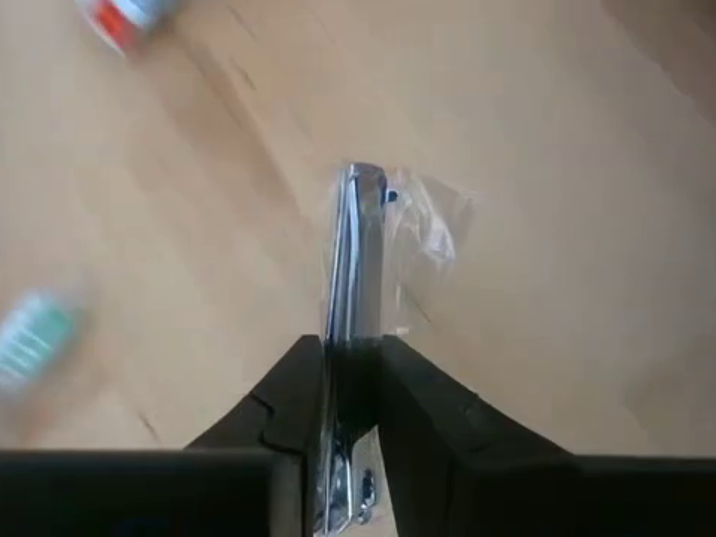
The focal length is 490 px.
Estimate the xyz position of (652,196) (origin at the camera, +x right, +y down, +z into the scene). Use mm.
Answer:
(83, -20, 146)

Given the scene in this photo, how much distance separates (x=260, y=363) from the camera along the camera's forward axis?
0.523 ft

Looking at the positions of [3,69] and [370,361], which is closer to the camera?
[370,361]

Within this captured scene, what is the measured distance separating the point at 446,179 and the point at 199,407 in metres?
0.111

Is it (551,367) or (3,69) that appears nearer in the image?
(551,367)

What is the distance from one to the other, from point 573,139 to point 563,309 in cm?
5.1

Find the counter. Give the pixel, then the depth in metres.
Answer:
(582,178), 0.149 metres

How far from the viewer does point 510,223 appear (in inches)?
5.95

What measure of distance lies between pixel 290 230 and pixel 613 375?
0.105m

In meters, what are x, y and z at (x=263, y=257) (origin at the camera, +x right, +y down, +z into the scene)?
(-0.032, -0.004, 0.163)

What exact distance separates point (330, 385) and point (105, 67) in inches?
6.46

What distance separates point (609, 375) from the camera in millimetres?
143

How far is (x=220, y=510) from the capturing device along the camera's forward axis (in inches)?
1.41

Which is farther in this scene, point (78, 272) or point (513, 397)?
point (78, 272)

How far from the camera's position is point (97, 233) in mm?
175

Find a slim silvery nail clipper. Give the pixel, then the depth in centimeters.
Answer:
(352, 284), 10.8 centimeters

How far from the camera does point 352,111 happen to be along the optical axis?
0.163 m

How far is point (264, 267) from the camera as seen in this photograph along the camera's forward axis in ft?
0.534

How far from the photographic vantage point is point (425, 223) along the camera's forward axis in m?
0.155
